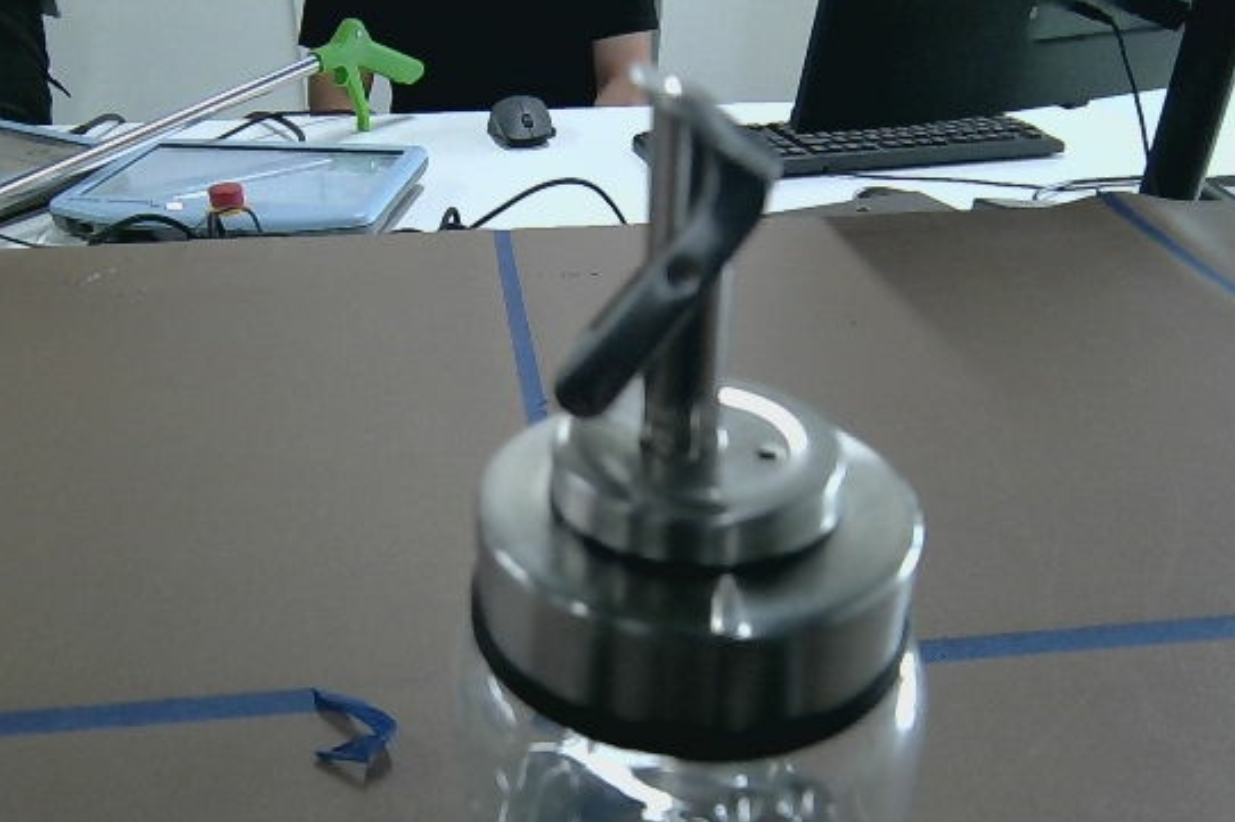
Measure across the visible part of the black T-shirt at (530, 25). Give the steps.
True span ≈ 49.4 cm
Endpoints: (301, 25), (655, 25)
Apparent span = 655 - 301 = 354 px
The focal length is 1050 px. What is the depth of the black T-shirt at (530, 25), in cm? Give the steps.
Distance from the camera = focal length * true span / apparent span = 1050 * 49.4 / 354 = 146.5 cm
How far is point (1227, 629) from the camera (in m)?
0.35
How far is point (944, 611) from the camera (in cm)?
35.7
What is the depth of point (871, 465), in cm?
13.3
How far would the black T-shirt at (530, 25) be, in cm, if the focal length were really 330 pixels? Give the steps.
Distance from the camera = focal length * true span / apparent span = 330 * 49.4 / 354 = 46.1 cm
